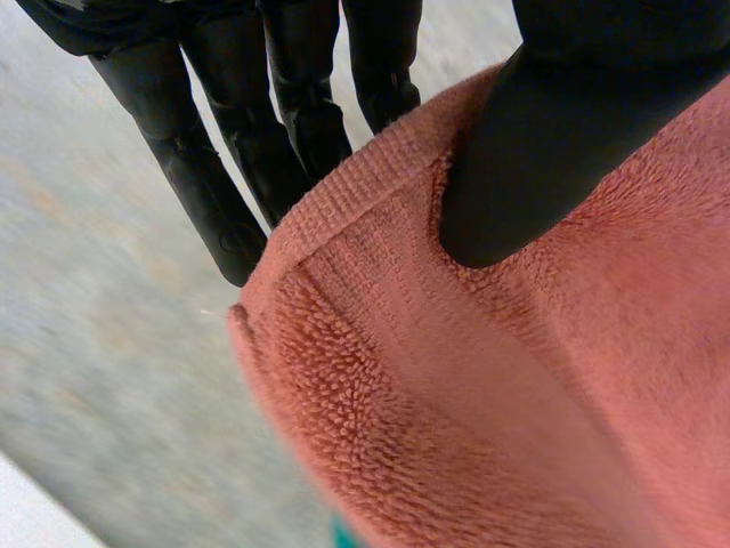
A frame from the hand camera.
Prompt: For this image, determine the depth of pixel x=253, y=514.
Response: Pixel x=253, y=514 is at a depth of 57.9 centimetres.

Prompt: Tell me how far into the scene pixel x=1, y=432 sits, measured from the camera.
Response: In this image, the depth of pixel x=1, y=432 is roughly 50.7 centimetres.

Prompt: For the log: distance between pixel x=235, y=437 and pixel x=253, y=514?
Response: Pixel x=253, y=514 lies at a distance from pixel x=235, y=437 of about 10.4 centimetres.

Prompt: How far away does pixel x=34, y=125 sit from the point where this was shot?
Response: The camera sees pixel x=34, y=125 at a depth of 52.7 centimetres.

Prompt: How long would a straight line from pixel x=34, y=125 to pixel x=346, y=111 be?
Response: In the real scene, pixel x=34, y=125 and pixel x=346, y=111 are separated by 38.4 centimetres, point to point.

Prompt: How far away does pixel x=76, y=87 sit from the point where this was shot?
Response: Pixel x=76, y=87 is at a depth of 54.0 centimetres.

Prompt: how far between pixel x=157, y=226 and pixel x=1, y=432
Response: The vector from pixel x=157, y=226 to pixel x=1, y=432 has a length of 29.1 centimetres.

